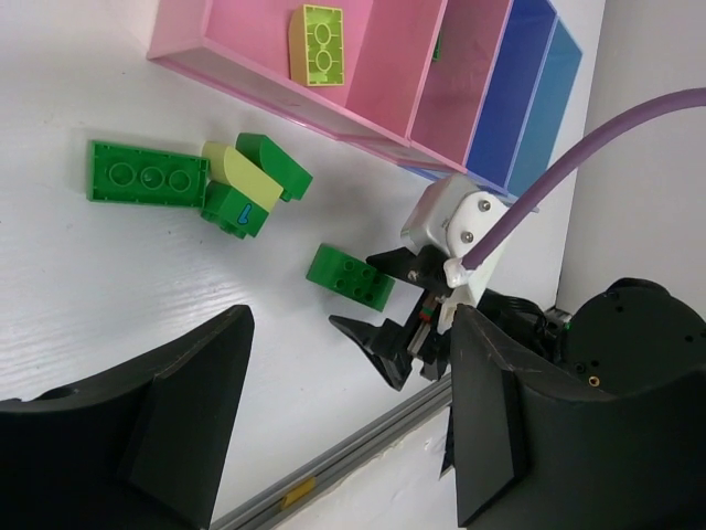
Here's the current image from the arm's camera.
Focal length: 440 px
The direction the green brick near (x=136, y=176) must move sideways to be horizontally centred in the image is right.
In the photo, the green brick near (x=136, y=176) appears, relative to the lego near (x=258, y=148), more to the left.
